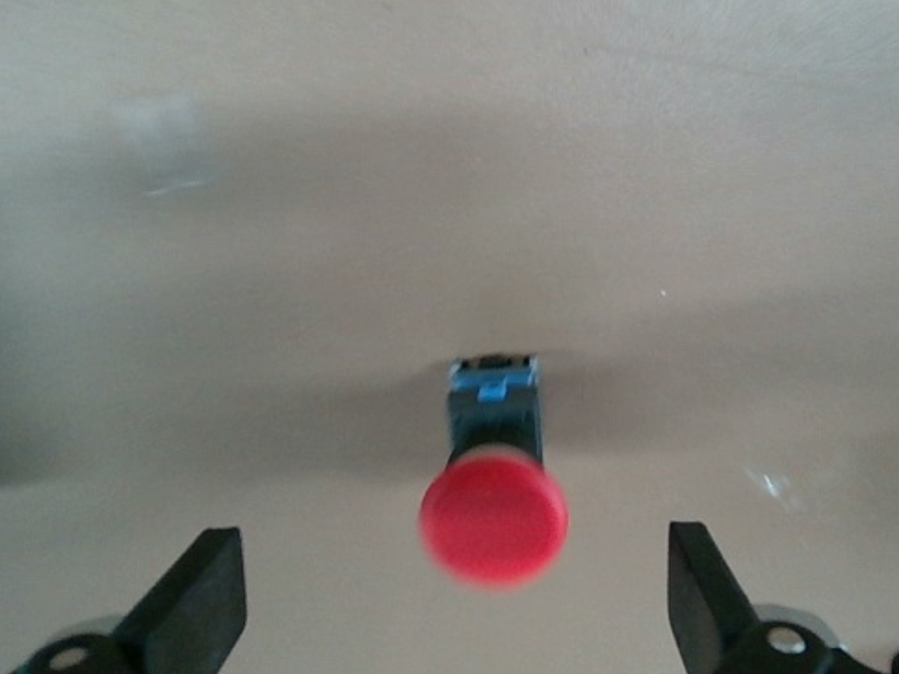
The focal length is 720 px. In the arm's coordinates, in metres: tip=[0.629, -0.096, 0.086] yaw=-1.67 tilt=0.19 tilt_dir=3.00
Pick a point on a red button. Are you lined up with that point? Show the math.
Red button: pixel (495, 513)
Going straight down, the gripper lands at: (466, 487)
Offset right in the picture ~ 0.008 m
Offset up in the picture ~ -0.006 m
Picture right, in the arm's axes = (cos(yaw), sin(yaw)) = (cos(-1.67), sin(-1.67)) = (-0.099, -0.995)
Picture up, in the arm's axes = (-sin(yaw), cos(yaw)) = (0.995, -0.099)
Move = offset right * picture right + offset up * picture up = 0.008 * (-0.099, -0.995) + (-0.006) * (0.995, -0.099) = (-0.007, -0.007) m
Goal = tip + move = (0.629, -0.096) + (-0.007, -0.007) = (0.622, -0.103) m
Distance to move = sqrt((-0.007)**2 + (-0.007)**2) = 0.010 m
Lined up (within 0.02 m)? 0.010 < 0.02, so yes
